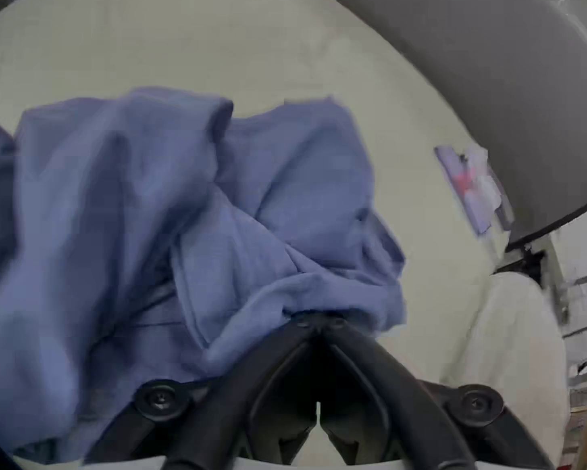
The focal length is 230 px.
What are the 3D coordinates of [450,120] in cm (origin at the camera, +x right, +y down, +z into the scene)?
(38.1, -27.6, 41.9)

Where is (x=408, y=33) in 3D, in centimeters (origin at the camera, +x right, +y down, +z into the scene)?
(34.2, -62.4, 45.8)

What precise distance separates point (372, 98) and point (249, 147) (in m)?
0.26

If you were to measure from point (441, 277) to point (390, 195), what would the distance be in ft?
0.36

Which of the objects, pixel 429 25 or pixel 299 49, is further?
pixel 429 25

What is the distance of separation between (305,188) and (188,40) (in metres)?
0.24

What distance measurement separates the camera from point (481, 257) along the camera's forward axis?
0.26m

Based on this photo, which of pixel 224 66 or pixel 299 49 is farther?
pixel 299 49

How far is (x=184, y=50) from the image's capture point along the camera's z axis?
17.7 cm

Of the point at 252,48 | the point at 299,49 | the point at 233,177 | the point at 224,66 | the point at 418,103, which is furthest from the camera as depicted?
the point at 418,103

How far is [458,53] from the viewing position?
0.37 m

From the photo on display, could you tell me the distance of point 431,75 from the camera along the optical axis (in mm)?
471

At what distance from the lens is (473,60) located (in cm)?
34.7

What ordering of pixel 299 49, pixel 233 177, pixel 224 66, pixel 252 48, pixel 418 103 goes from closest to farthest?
pixel 233 177
pixel 224 66
pixel 252 48
pixel 299 49
pixel 418 103

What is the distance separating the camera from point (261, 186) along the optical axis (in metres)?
0.12

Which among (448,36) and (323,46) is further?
(448,36)

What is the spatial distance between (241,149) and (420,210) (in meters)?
0.20

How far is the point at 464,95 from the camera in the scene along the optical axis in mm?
421

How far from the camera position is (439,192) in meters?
0.26

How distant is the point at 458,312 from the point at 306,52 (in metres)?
0.41

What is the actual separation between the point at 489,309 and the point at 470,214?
0.15 metres

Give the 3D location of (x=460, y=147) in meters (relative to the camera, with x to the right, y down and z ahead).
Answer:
(0.347, -0.177, 0.368)

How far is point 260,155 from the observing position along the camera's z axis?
0.13m
